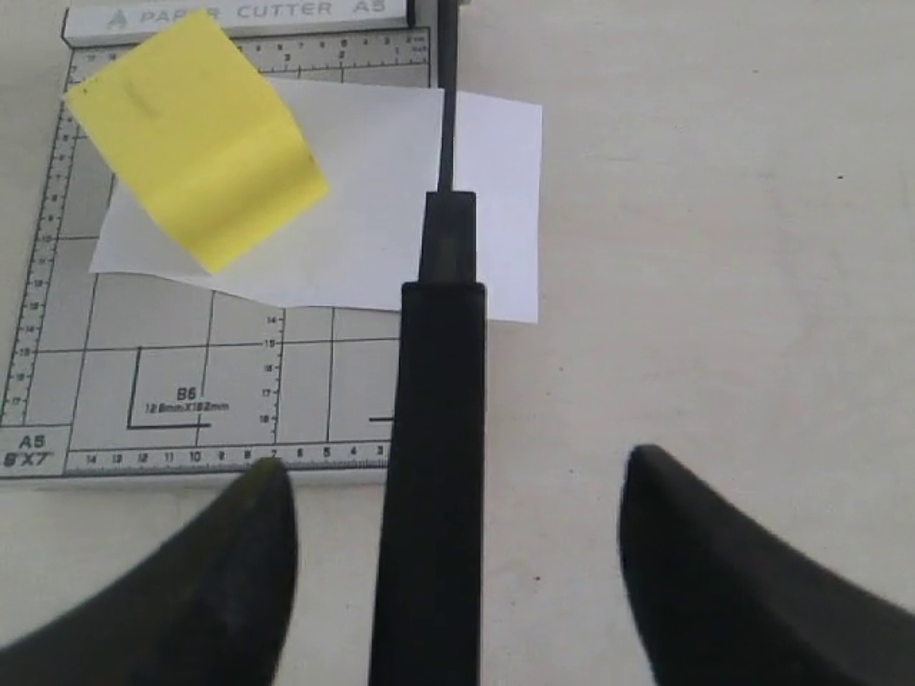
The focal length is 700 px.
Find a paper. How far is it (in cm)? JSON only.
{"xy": [192, 129], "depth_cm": 24.3}
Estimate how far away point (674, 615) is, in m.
0.096
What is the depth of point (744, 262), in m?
0.310
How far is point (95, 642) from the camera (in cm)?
6.8
